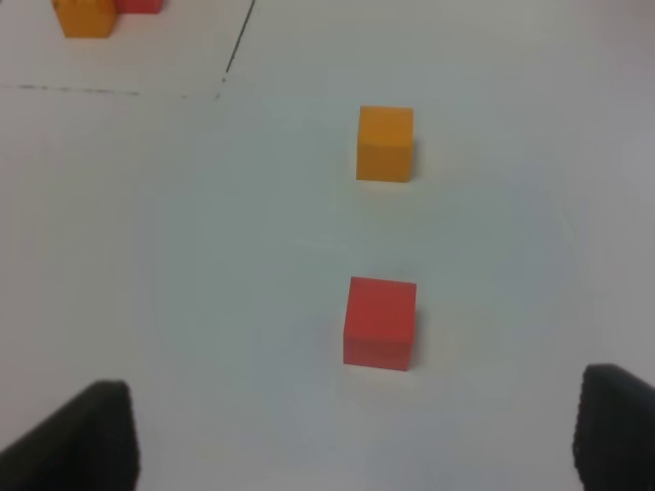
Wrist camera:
The red cube at column 379, row 329 — how wide is it in reality?
1. 3.7 centimetres 2. 1.9 centimetres 3. 7.0 centimetres
1.
What width must the gripper clear to close on the orange cube at column 385, row 140?
3.6 centimetres
Which is the more faraway one, the orange cube at column 385, row 140 or the red cube at column 379, row 329?
1. the orange cube 2. the red cube
1.
